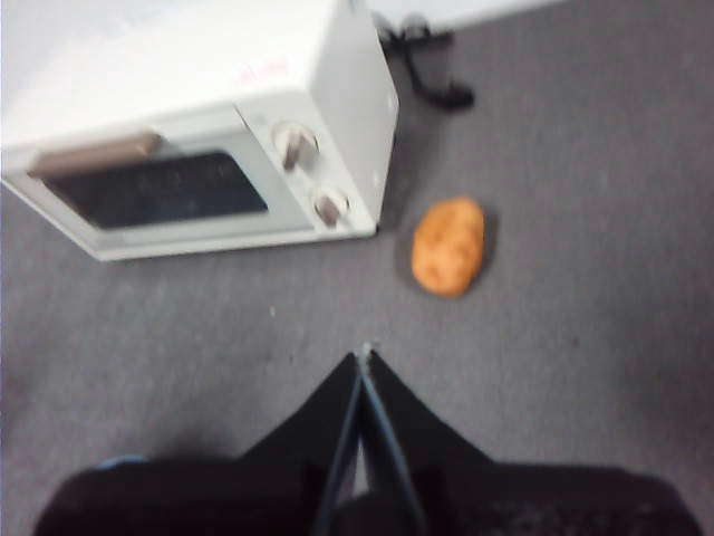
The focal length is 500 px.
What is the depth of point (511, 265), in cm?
46.5
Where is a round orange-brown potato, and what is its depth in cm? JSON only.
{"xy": [447, 250], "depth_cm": 43.2}
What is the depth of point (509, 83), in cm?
61.3
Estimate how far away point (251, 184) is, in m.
0.474
